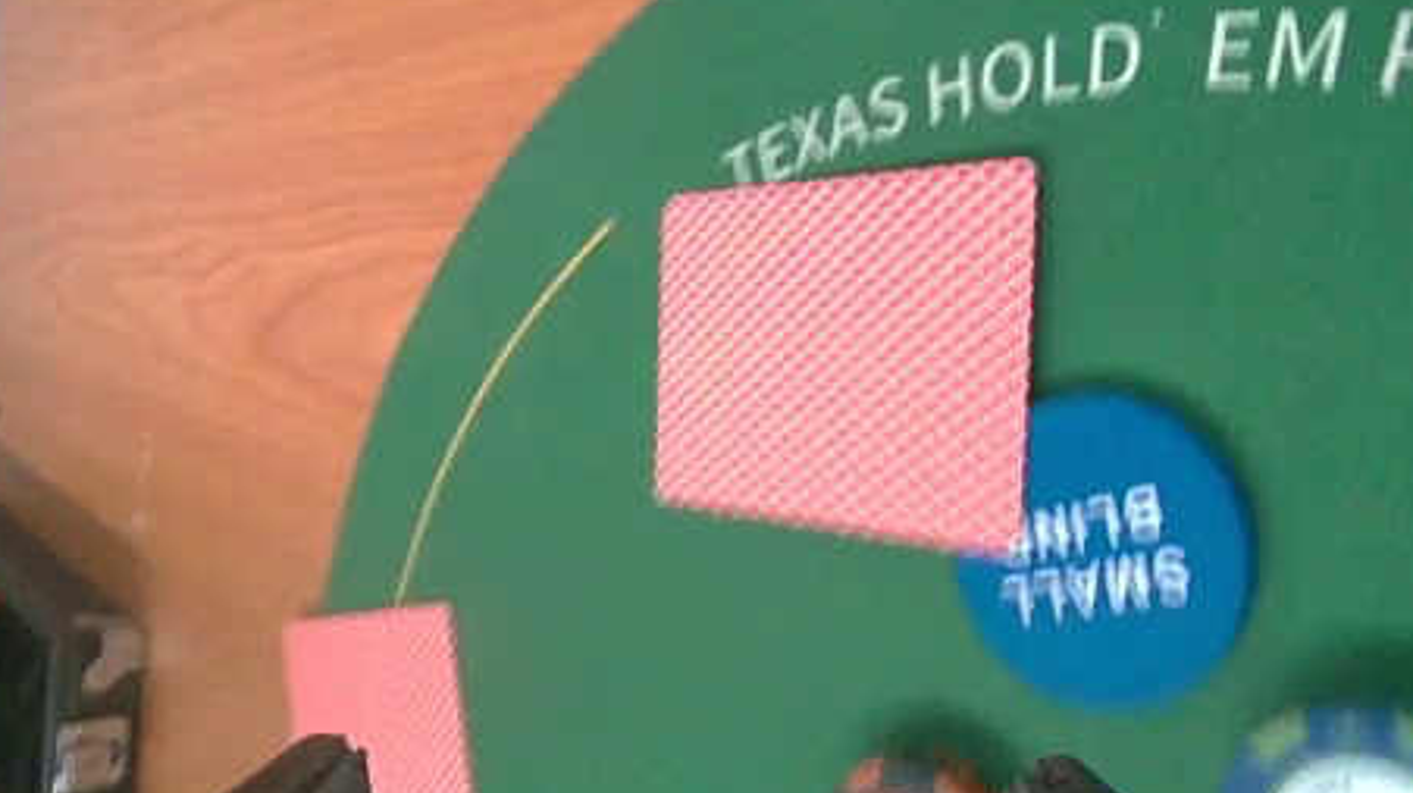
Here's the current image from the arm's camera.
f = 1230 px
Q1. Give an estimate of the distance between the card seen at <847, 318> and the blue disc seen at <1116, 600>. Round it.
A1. Approx. 7 centimetres.

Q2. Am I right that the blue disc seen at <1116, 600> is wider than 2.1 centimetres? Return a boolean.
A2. True

